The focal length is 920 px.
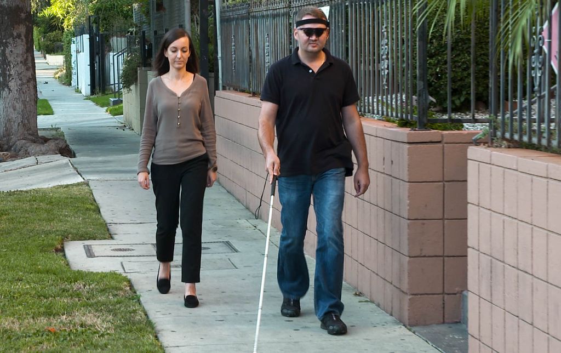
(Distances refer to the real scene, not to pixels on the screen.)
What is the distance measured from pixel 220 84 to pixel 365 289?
21.7ft

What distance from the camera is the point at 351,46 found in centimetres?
714

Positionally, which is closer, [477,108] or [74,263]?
[477,108]

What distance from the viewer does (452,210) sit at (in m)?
5.68

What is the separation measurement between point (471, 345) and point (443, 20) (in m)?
2.28

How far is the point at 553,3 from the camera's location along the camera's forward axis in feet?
13.9

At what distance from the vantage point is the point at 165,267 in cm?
663

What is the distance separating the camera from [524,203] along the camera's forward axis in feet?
13.5

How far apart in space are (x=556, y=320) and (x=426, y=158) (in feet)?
6.25

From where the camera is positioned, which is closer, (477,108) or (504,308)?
(504,308)

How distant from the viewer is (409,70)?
6.06 m

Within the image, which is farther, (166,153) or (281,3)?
(281,3)

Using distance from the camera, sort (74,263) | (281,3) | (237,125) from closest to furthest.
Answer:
(74,263) < (281,3) < (237,125)

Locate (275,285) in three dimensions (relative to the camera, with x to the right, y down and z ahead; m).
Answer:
(-0.04, 0.82, 6.95)

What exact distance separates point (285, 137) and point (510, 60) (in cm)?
186

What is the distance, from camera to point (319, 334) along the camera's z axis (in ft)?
18.4

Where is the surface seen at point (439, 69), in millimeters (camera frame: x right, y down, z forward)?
(1038, -695, 6020)

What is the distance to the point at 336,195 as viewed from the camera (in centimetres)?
560

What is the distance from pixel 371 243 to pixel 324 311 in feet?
2.92

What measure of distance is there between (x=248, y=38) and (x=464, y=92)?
5.20 meters

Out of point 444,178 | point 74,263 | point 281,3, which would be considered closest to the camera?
point 444,178

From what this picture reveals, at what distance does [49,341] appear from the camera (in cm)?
529

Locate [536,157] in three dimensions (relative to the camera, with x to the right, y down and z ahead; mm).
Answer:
(1151, -85, 4148)
